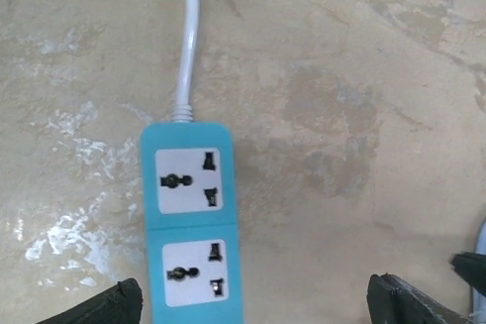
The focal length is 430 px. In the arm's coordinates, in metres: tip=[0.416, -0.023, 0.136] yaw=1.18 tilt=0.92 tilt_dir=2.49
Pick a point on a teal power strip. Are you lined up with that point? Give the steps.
Teal power strip: pixel (183, 148)
Where the gripper would land, going straight down: (216, 262)
Offset right in the image ≈ -0.020 m
Offset up in the image ≈ 0.061 m
Image right, in the arm's axes = (cos(yaw), sin(yaw)) = (cos(1.18), sin(1.18)) = (0.381, 0.925)
Image up, in the arm's axes = (-sin(yaw), cos(yaw)) = (-0.925, 0.381)
Move = offset right × image right + offset up × image up = -0.020 × (0.381, 0.925) + 0.061 × (-0.925, 0.381) = (-0.064, 0.005) m
Target = tip + move = (0.416, -0.023) + (-0.064, 0.005) = (0.352, -0.018) m
Distance to move = √((-0.064)² + 0.005²) = 0.064 m
Lined up (within 0.02 m)? 0.064 ≥ 0.02, so no
